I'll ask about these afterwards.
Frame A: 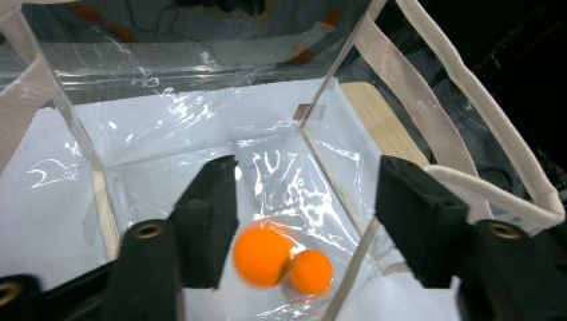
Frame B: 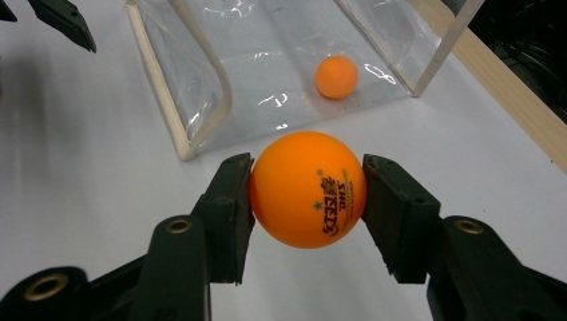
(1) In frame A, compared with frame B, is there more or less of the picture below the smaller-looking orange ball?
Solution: less
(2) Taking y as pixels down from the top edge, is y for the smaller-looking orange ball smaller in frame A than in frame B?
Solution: no
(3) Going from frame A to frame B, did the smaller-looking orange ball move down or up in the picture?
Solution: up
